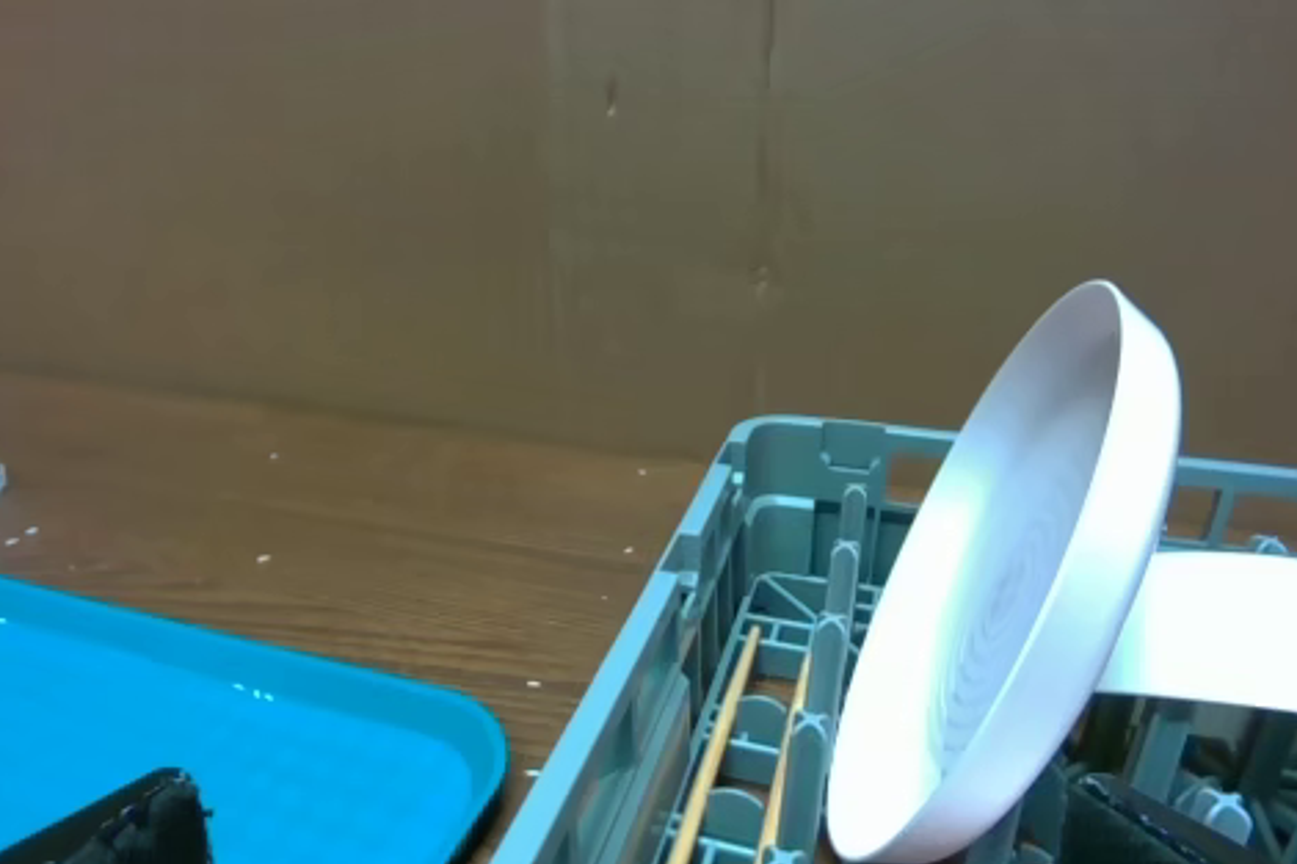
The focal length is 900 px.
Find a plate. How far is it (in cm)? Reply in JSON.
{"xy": [1033, 536], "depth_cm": 29.4}
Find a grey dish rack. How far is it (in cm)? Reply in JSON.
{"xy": [793, 525], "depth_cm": 45.2}
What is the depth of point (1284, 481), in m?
0.38
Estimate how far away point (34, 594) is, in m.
0.46
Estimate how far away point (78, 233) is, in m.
0.76
